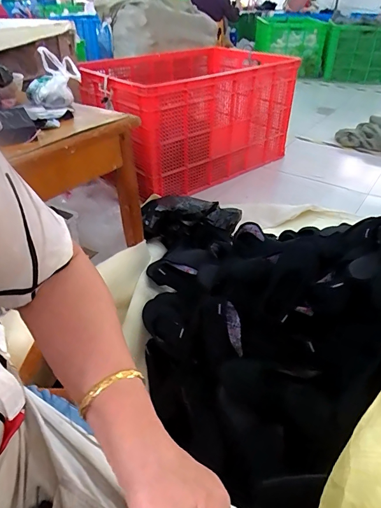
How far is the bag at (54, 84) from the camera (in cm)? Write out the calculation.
Edges: (52, 53), (34, 120)
Actual size ≈ 17.2 cm
Size in the image = √((52 - 34)² + (120 - 53)²) = 69 px
Focal length ≈ 360 px
Depth = focal length × actual size / size in the image = 360 × 17.2 / 69 = 89.7 cm
